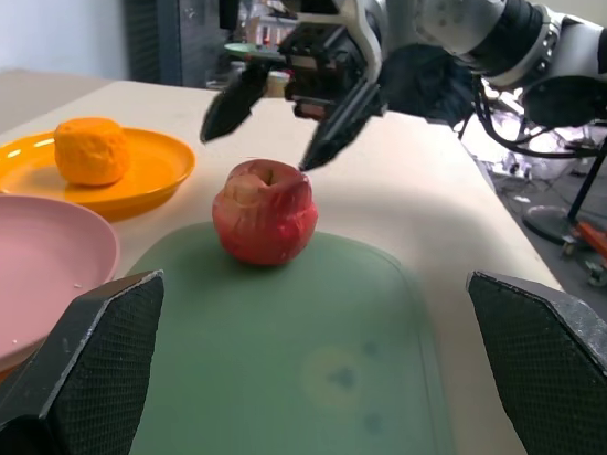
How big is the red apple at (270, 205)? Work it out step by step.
Real span ≈ 7.4 cm
Edges: (238, 258), (293, 168)
Span in the image = √((293 − 238)² + (258 − 168)²) = 105 px
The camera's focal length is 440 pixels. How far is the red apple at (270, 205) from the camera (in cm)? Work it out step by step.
Distance from the camera = focal length × real span / span in the image = 440 × 7.4 / 105 = 31.0 cm
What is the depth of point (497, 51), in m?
0.327
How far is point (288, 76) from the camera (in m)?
0.324
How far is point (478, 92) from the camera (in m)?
0.411
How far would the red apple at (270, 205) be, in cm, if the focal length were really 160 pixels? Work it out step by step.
Distance from the camera = focal length × real span / span in the image = 160 × 7.4 / 105 = 11.3 cm
